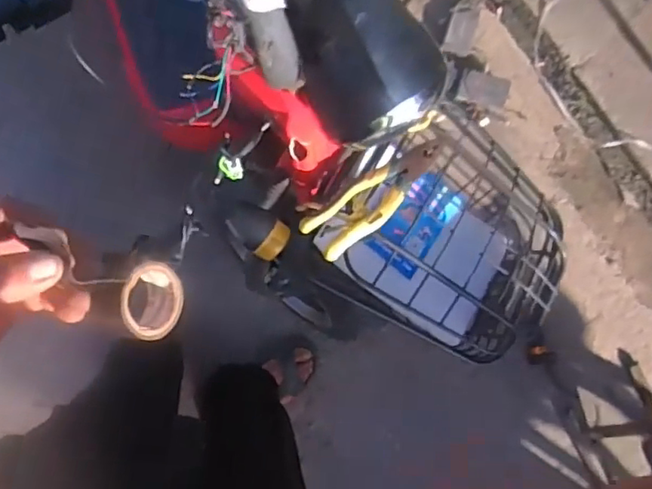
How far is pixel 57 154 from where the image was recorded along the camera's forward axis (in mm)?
1301

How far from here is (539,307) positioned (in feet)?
2.363

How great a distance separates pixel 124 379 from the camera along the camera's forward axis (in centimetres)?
74.7

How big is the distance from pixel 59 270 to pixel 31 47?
1.131 m

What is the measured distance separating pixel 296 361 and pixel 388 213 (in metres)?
0.877

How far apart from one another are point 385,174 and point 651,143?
1361 millimetres

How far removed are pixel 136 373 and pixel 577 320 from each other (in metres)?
1.162

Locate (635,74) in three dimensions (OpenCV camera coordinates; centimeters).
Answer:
(84.6, -46.5, 160.9)

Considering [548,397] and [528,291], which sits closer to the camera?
[528,291]

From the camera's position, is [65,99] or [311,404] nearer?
[65,99]

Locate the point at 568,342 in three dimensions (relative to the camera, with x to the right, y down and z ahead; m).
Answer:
(0.619, 0.251, 1.504)

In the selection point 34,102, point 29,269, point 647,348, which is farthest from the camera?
point 647,348

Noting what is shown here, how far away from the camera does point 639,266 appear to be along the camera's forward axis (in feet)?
5.378

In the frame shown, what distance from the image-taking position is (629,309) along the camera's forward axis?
1589mm

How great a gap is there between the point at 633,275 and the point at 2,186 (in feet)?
5.293

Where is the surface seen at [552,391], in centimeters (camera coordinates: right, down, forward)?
(57.3, 37.1, 149.1)

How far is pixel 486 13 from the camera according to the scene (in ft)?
5.122

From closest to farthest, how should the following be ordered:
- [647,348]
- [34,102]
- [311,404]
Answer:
[34,102], [311,404], [647,348]

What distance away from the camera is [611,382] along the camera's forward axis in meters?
1.593

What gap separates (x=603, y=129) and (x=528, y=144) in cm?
26.1

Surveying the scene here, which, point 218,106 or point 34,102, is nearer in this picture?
point 218,106

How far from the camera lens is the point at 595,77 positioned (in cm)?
160.3

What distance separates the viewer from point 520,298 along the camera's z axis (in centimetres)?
74.6
